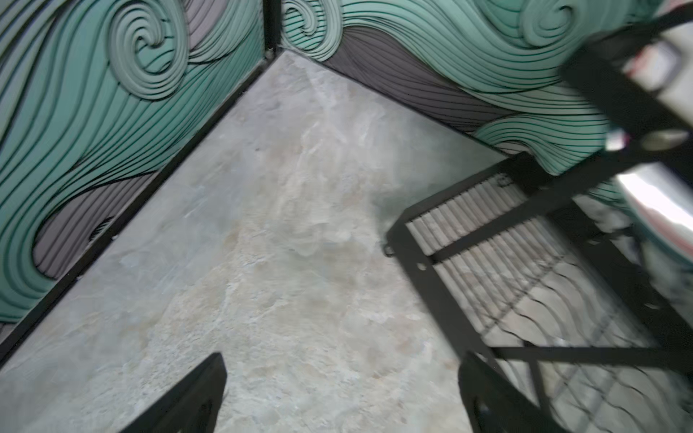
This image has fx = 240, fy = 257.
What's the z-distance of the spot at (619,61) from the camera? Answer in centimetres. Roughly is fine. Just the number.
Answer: 11
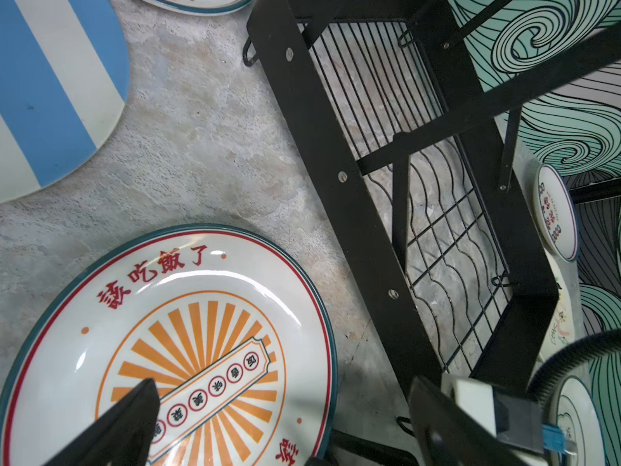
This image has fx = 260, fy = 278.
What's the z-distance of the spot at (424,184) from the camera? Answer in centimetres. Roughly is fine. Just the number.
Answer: 38
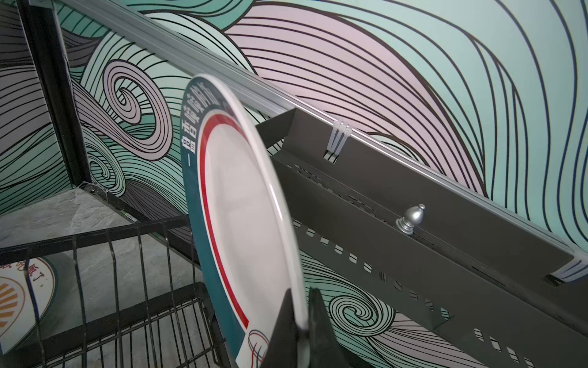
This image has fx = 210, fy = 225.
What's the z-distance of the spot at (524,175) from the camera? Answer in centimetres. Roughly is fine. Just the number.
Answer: 23
